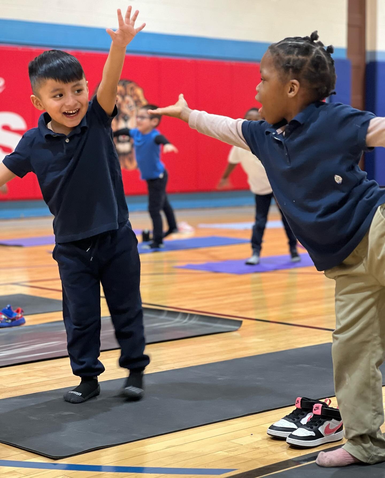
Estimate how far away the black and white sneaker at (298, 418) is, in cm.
216.2
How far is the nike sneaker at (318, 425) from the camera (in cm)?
213.1
